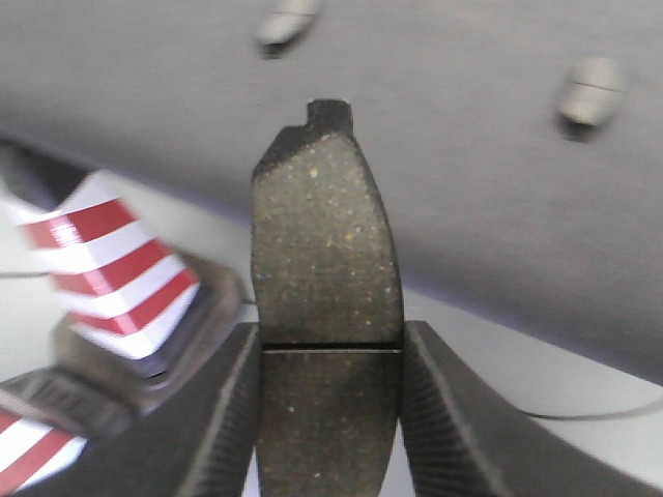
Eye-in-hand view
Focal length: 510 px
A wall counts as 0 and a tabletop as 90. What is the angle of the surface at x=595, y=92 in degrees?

88°

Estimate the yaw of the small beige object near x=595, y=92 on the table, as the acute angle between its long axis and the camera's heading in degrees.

40°

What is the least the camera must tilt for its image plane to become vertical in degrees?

59°

